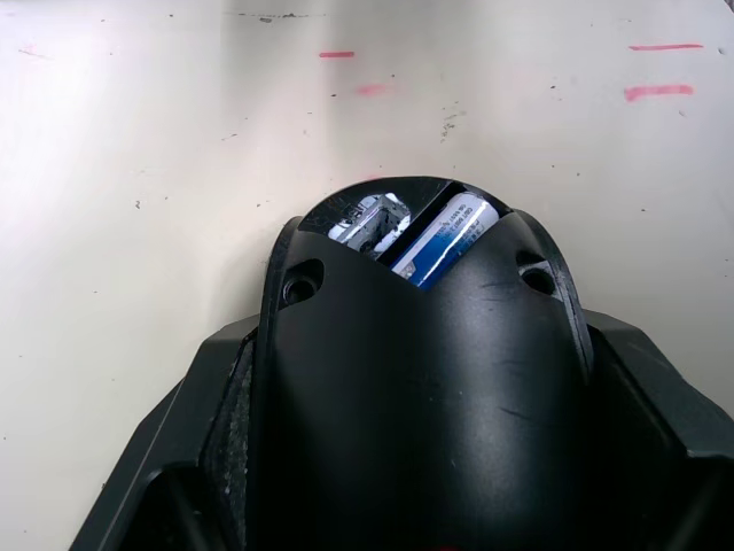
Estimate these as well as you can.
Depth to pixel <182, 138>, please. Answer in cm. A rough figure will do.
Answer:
roughly 14 cm
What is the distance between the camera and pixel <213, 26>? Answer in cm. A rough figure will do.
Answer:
roughly 16 cm
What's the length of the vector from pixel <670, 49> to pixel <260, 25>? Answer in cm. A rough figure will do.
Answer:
roughly 14 cm
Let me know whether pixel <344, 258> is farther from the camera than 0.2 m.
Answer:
no
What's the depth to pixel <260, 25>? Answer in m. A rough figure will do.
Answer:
roughly 0.16 m
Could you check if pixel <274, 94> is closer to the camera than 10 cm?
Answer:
no
